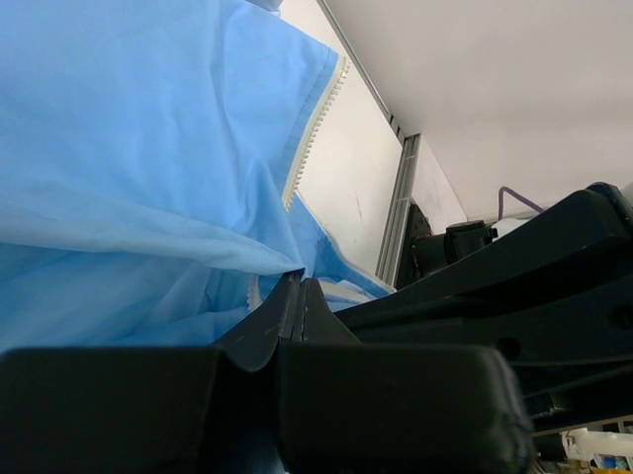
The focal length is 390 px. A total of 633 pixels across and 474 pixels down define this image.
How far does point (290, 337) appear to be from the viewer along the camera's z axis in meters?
0.087

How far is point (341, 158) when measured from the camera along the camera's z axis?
0.536 m

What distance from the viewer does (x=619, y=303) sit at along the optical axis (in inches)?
4.37

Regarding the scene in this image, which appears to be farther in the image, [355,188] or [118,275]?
[355,188]

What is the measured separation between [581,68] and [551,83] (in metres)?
0.043

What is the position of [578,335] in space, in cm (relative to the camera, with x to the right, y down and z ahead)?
(7.8, 2.8, 11.5)

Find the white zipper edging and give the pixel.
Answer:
(315,128)

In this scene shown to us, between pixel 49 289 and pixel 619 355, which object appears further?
pixel 49 289

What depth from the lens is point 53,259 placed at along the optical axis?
20.6cm

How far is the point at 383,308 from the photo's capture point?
6.03 inches

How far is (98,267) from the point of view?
0.718 ft

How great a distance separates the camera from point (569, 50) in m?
0.601

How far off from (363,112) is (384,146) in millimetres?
71

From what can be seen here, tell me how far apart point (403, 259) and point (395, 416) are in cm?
57.0

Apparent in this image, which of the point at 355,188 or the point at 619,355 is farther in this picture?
the point at 355,188

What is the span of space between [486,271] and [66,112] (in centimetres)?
22.8

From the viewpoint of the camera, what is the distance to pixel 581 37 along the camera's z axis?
583 millimetres

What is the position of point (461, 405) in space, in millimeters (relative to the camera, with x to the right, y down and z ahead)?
(12, 13, 31)
